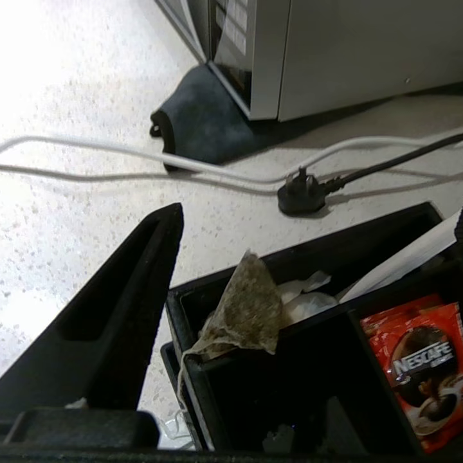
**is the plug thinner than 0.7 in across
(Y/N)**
N

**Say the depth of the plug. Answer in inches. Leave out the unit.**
13.5

